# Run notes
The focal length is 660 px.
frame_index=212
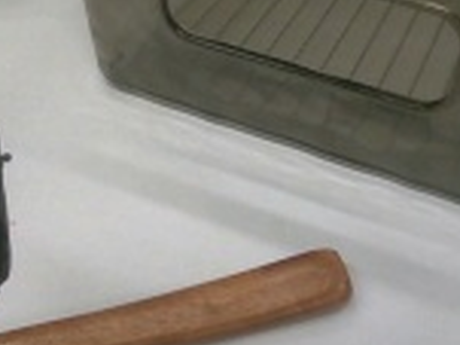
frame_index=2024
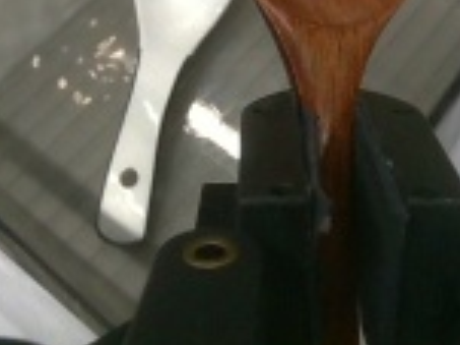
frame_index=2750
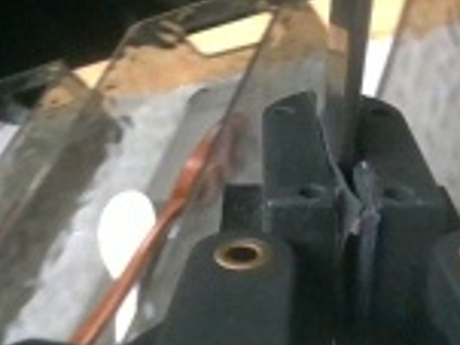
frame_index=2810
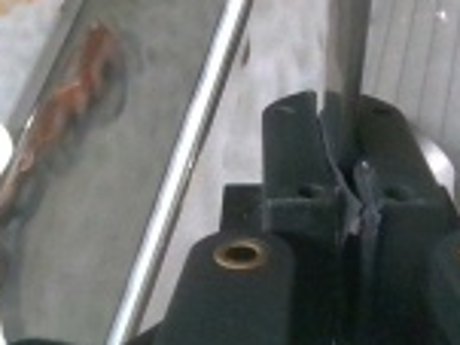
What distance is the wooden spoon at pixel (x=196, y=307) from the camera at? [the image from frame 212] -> The range from the camera to the wooden spoon at pixel (x=196, y=307) is 6 inches.
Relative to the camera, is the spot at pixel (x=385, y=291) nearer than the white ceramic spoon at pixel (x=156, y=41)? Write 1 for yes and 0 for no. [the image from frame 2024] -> 1
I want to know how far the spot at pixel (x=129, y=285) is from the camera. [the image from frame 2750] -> The distance from the camera to the spot at pixel (x=129, y=285) is 15 inches.
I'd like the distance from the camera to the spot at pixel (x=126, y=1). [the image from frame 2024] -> The distance from the camera to the spot at pixel (x=126, y=1) comes out to 10 inches.
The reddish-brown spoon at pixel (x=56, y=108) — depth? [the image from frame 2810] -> The reddish-brown spoon at pixel (x=56, y=108) is at a depth of 10 inches.
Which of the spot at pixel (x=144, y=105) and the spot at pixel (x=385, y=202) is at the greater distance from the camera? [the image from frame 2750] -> Of the pair the spot at pixel (x=144, y=105) and the spot at pixel (x=385, y=202), the one farther out is the spot at pixel (x=144, y=105).
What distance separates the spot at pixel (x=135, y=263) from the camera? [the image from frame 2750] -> The depth of the spot at pixel (x=135, y=263) is 16 inches.
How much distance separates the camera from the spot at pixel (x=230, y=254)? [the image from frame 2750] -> Looking through the camera, the spot at pixel (x=230, y=254) is about 3 inches away.
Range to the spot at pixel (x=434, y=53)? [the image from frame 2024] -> The spot at pixel (x=434, y=53) appears at a camera distance of 9 inches.
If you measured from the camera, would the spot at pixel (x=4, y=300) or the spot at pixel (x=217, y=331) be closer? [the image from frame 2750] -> Depth-wise, of the spot at pixel (x=4, y=300) and the spot at pixel (x=217, y=331), the nearer is the spot at pixel (x=217, y=331).
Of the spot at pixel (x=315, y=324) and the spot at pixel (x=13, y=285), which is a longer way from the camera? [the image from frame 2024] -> Of the spot at pixel (x=315, y=324) and the spot at pixel (x=13, y=285), the camera is farther from the spot at pixel (x=13, y=285).
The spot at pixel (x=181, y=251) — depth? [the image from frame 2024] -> The spot at pixel (x=181, y=251) is at a depth of 3 inches.
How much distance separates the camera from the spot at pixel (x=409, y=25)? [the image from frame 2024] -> Along the camera's viewing axis, the spot at pixel (x=409, y=25) is 10 inches out.
